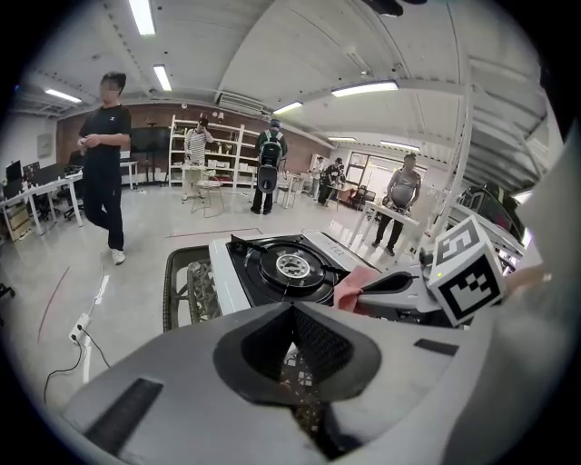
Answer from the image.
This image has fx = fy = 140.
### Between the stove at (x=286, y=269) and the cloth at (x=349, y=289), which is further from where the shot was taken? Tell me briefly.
It's the stove.

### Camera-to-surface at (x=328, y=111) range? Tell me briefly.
298.4 cm from the camera.

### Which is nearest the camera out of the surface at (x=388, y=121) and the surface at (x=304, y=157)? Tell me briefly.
Pretty sure it's the surface at (x=388, y=121).

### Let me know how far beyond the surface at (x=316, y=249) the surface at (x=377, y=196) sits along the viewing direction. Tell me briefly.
Something like 433.0 cm.

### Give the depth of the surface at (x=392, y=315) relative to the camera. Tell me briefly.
That's 14.1 cm.

